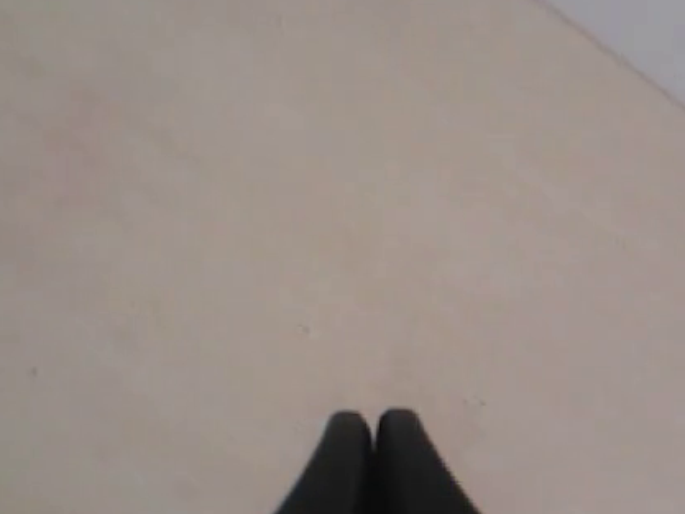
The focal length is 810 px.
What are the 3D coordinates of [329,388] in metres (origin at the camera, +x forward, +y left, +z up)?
(0.432, 0.007, -0.070)

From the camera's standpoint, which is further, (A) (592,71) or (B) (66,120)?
(A) (592,71)

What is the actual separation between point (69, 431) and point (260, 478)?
9.4cm

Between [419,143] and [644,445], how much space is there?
24.0 centimetres

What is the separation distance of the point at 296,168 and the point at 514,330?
0.165 meters

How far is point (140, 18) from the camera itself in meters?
0.436

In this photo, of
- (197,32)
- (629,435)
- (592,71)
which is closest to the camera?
(197,32)

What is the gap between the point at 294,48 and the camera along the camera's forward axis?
0.468 metres

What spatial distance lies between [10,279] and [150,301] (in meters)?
0.063

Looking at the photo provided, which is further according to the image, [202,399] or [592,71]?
[592,71]

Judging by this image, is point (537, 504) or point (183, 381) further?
point (537, 504)

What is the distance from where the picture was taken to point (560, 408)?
1.606 feet

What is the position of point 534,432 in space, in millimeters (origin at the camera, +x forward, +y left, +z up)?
(479, -115, -105)

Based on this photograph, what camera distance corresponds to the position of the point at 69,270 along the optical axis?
393 mm

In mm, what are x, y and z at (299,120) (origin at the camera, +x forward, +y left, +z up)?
(459, 24, 77)

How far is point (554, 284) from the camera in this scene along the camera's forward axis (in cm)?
50.6

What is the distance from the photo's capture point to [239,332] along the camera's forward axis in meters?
0.418

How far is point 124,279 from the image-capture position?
1.317 ft

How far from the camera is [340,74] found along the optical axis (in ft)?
1.562

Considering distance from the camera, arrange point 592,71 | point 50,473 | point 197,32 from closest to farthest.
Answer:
point 50,473 → point 197,32 → point 592,71

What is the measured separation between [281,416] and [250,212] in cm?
10.8

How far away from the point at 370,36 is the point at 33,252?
0.231m

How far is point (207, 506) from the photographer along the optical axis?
395 millimetres
